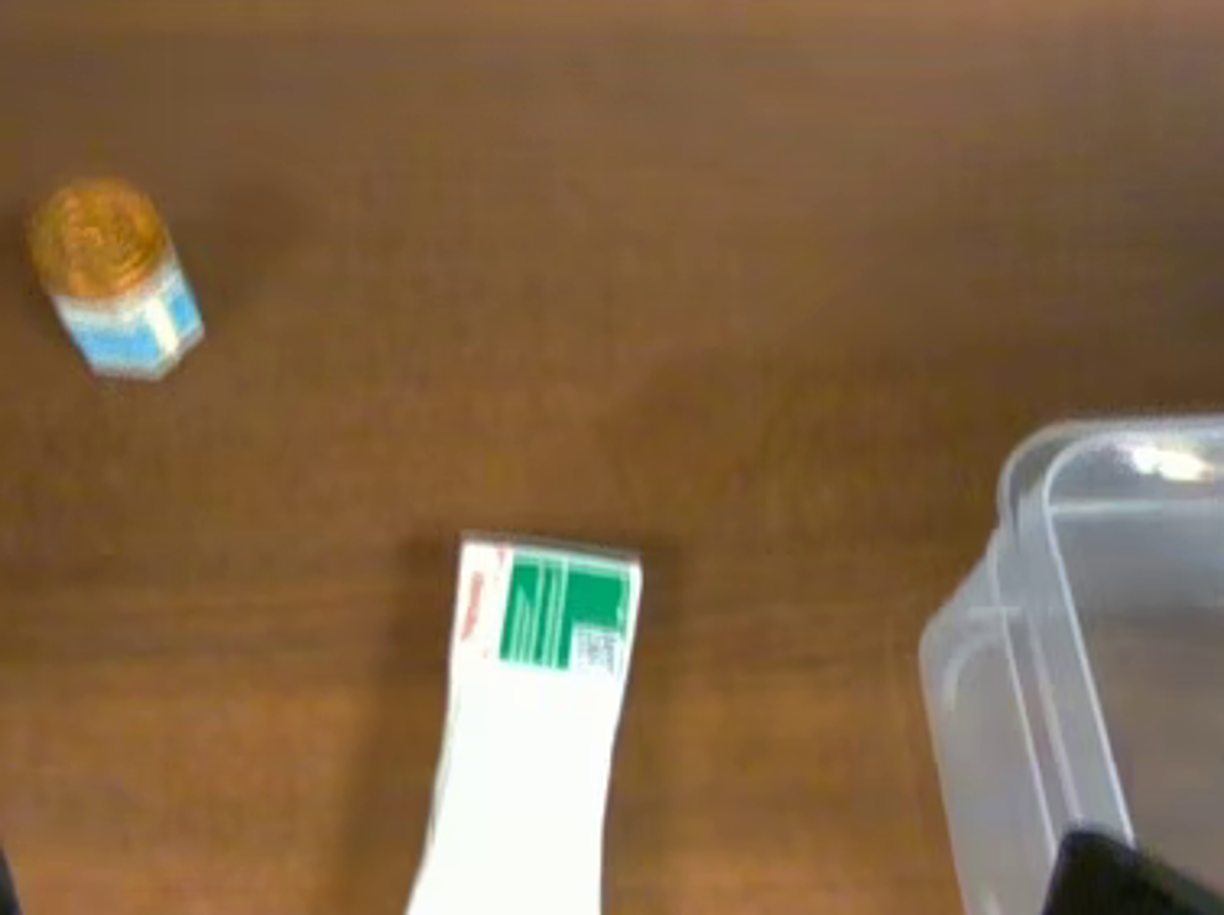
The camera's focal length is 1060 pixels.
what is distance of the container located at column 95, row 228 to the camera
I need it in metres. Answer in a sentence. The z-distance from the camera to the container located at column 95, row 228 is 0.32 m.
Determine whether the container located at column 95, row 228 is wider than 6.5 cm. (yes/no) no
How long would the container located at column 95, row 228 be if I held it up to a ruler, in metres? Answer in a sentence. Lengthwise, the container located at column 95, row 228 comes in at around 0.06 m.
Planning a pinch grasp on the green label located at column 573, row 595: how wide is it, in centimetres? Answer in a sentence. In reality, the green label located at column 573, row 595 is 3 cm wide.
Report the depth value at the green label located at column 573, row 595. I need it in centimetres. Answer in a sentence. Measured from the camera, the green label located at column 573, row 595 is 29 cm away.
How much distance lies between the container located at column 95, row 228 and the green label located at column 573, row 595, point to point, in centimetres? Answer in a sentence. The distance separating the container located at column 95, row 228 and the green label located at column 573, row 595 is roughly 18 cm.
